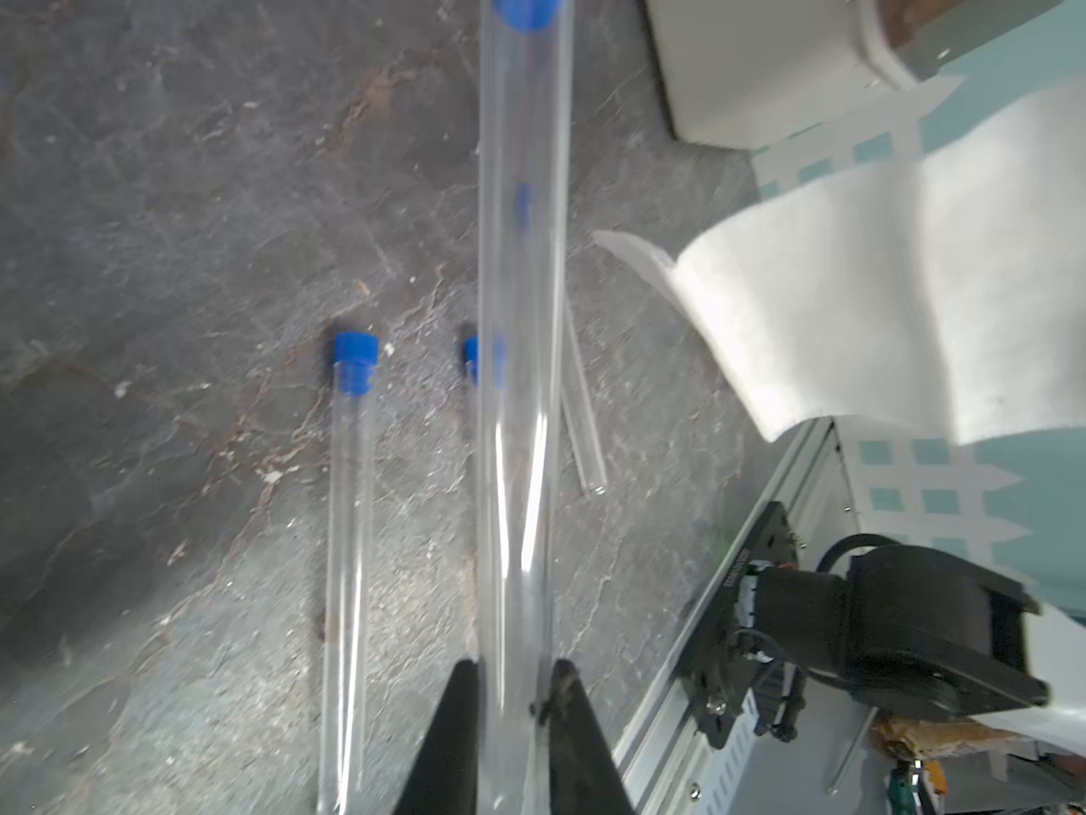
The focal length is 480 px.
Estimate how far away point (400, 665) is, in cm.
18.6
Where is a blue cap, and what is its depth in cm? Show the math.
Position in the image: (356, 347)
Opposite edges: (356, 332), (356, 396)
Span in pixels = 396 - 332 = 64 px
Real span ≈ 2.2 cm
Distance = focal length · real span / span in pixels = 480 · 2.2 / 64 = 16.5 cm
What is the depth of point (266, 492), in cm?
16.0
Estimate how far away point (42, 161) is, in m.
0.13
